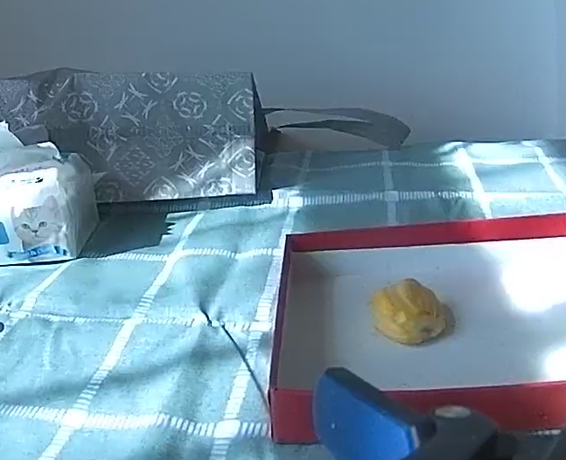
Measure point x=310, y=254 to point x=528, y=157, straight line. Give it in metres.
I'd say 0.340 m.
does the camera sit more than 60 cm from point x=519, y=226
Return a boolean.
False
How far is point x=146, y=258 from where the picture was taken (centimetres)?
Roughly 52.3 cm.
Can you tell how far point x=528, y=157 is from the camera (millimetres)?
About 678 mm from the camera.
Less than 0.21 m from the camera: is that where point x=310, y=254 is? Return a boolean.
False
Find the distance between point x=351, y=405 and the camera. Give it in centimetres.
Around 12.2 cm.
